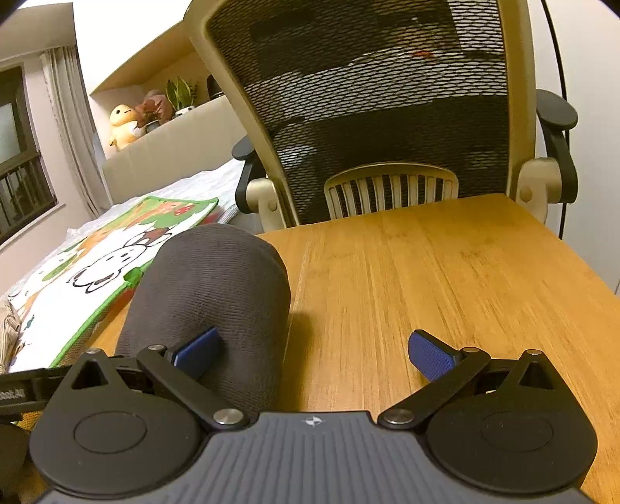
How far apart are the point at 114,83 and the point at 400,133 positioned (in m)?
2.043

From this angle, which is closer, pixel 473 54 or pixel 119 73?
pixel 473 54

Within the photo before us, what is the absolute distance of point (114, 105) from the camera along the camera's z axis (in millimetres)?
1439

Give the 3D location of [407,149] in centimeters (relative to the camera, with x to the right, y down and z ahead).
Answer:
(12.4, -14.9, 34.8)

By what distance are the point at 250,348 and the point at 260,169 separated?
44.1cm

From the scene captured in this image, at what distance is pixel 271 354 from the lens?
0.442 ft

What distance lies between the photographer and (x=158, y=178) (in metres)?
1.370

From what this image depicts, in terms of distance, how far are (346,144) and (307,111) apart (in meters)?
0.073

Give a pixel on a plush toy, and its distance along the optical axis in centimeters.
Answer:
(124, 126), 142.0 centimeters

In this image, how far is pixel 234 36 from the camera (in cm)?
29.7

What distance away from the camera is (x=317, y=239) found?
32.7cm

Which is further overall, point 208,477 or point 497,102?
point 497,102

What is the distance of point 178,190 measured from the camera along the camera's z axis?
3.293 feet

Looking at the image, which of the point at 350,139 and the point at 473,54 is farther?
the point at 350,139

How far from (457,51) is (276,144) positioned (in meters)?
0.303

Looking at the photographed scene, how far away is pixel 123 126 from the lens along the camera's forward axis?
1420 mm

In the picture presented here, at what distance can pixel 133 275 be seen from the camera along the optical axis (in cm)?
32.4

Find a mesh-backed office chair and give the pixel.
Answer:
(372, 116)

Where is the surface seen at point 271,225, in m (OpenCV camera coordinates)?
(-0.070, -0.061, 0.478)
